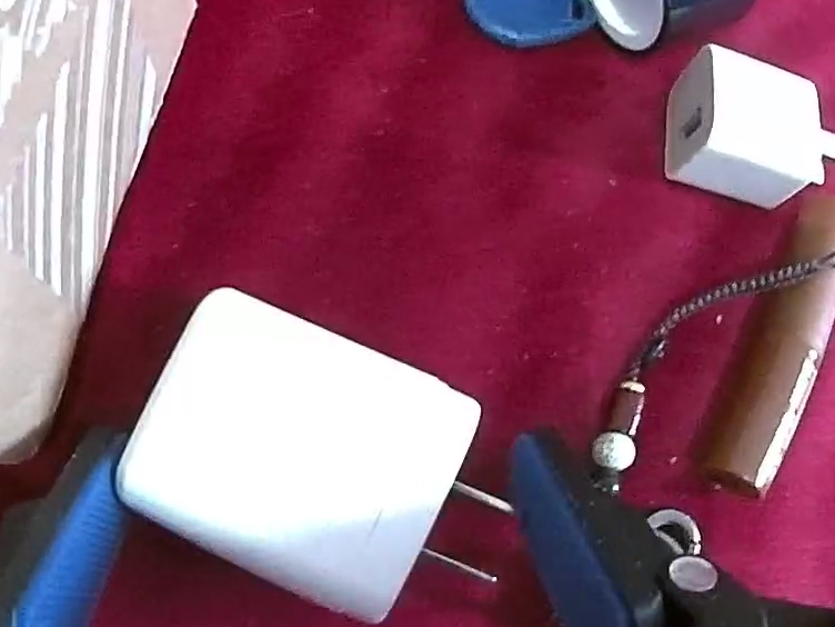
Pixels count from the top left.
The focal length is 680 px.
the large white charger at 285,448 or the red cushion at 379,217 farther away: red cushion
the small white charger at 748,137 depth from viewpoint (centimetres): 12.2
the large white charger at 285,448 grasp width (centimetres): 5.1
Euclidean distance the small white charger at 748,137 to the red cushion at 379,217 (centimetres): 8.3
